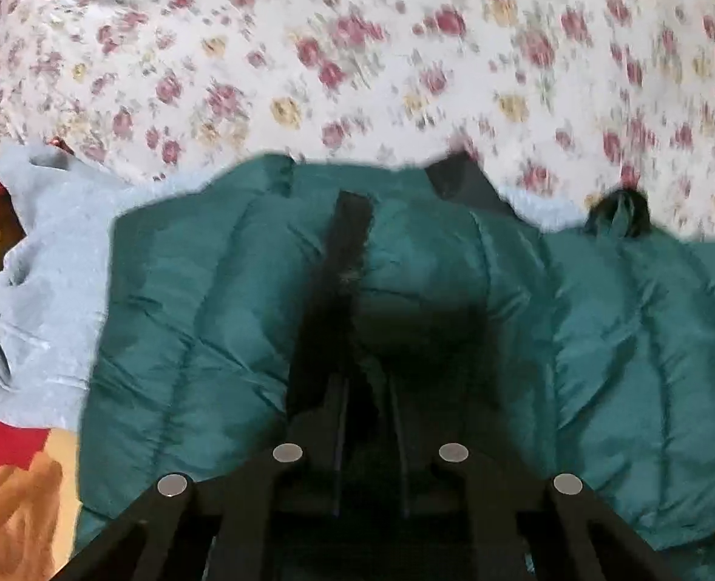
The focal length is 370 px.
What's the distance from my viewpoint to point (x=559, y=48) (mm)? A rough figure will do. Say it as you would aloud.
two hundred twenty-nine millimetres
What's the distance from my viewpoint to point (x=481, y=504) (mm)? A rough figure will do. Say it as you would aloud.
sixty-one millimetres
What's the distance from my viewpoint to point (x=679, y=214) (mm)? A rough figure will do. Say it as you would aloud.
two hundred fifty-two millimetres
